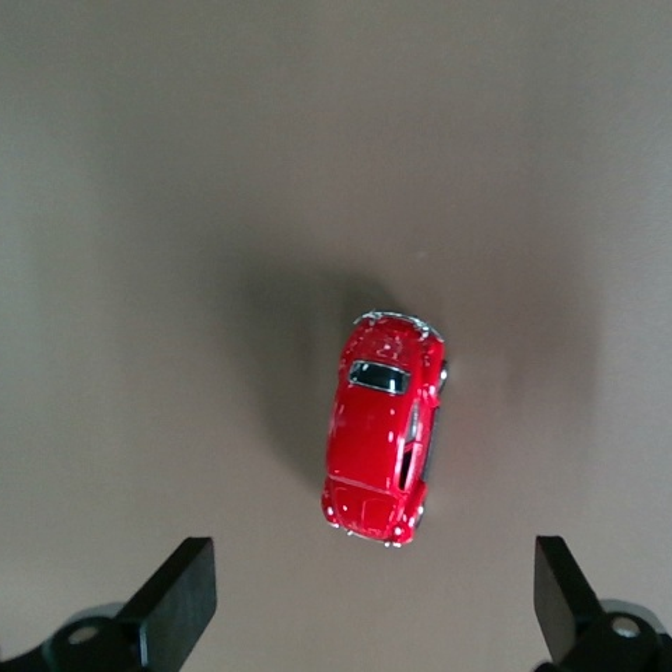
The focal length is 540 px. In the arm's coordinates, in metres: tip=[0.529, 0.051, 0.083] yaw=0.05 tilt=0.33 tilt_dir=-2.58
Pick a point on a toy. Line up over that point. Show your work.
Toy: at (385, 429)
Where the gripper would land: (441, 435)
Gap right in the image: about -0.015 m
Gap up in the image: about 0.016 m
Image right, in the arm's axes = (cos(yaw), sin(yaw)) = (cos(0.05), sin(0.05)) = (0.999, 0.050)
Image up, in the arm's axes = (-sin(yaw), cos(yaw)) = (-0.050, 0.999)
Move = gap right * image right + gap up * image up = -0.015 * (0.999, 0.050) + 0.016 * (-0.050, 0.999) = (-0.016, 0.015) m
New position = tip + move = (0.529, 0.051) + (-0.016, 0.015) = (0.513, 0.066) m
Distance to move = sqrt((-0.016)^2 + 0.015^2) = 0.022 m
Lined up already (within 0.02 m)? 0.022 >= 0.02, so no
